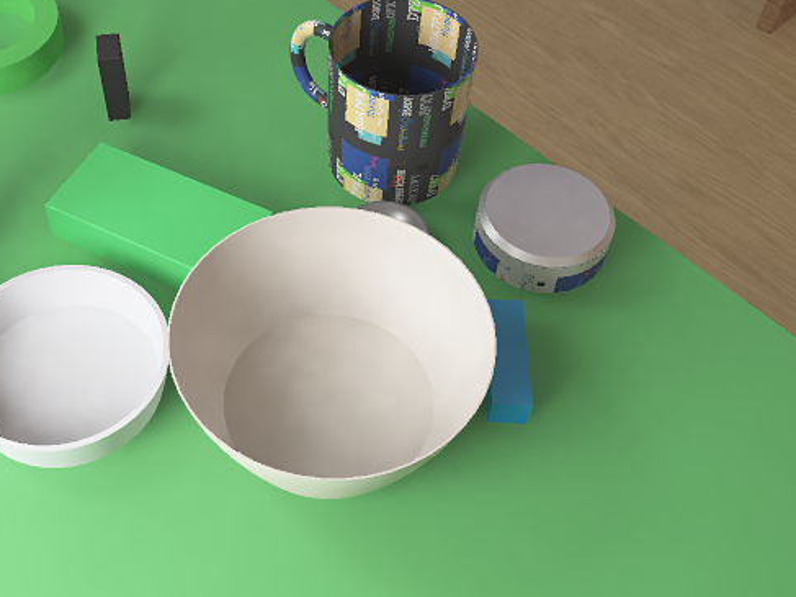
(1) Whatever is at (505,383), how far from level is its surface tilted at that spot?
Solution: About 0°
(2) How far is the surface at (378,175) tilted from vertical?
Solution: About 2°
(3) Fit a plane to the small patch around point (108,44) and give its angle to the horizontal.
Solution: About 0°
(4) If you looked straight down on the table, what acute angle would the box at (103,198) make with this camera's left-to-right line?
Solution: About 25°
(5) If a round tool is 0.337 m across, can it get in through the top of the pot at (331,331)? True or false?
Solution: False
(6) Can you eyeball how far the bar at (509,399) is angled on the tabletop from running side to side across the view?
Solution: About 90°
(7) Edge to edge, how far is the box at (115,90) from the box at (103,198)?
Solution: About 0.048 m
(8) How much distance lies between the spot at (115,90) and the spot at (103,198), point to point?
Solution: About 0.100 m
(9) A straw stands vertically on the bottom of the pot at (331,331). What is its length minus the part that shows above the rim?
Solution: About 0.071 m
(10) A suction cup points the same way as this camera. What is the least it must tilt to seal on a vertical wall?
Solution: About 54°
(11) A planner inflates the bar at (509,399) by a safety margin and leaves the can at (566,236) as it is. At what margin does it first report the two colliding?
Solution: About 0.020 m
